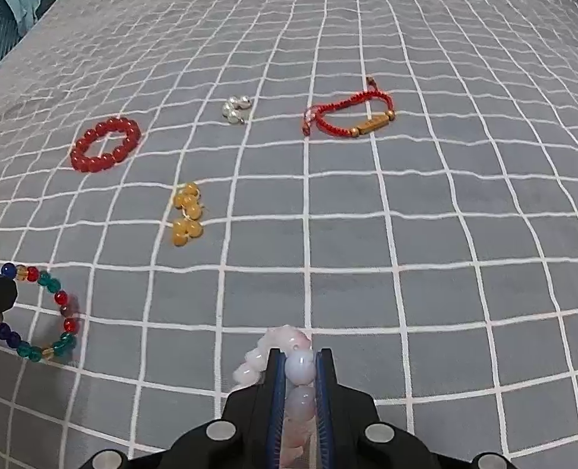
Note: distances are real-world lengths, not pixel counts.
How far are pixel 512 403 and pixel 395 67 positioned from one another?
0.323 meters

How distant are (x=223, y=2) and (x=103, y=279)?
1.802 feet

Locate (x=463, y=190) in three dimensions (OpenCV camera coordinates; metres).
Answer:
(0.116, -0.031, 0.226)

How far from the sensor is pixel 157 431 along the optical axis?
164mm

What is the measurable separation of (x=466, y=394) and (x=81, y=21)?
100.6 centimetres

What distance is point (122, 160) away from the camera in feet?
0.957

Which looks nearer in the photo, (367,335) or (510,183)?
(367,335)

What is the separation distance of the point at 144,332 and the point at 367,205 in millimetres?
156

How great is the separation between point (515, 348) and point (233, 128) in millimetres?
260

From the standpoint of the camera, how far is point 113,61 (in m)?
0.461

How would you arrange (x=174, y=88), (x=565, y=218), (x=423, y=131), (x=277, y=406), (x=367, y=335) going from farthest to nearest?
(x=174, y=88) → (x=423, y=131) → (x=565, y=218) → (x=367, y=335) → (x=277, y=406)

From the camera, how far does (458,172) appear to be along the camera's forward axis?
0.772 ft

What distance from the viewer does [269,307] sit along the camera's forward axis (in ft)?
0.643

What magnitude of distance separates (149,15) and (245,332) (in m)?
0.666

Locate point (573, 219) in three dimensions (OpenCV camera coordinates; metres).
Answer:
(0.201, -0.017, 0.203)

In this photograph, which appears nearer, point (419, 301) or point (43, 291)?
point (419, 301)

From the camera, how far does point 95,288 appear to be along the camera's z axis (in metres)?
0.219

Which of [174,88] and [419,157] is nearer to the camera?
[419,157]

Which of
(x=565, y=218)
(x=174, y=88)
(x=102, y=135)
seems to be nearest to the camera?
(x=565, y=218)

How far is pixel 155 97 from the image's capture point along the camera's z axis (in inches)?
13.85

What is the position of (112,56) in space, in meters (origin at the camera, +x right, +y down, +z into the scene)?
(-0.277, -0.287, 0.480)

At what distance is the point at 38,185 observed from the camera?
11.71 inches

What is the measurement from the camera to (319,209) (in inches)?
9.00
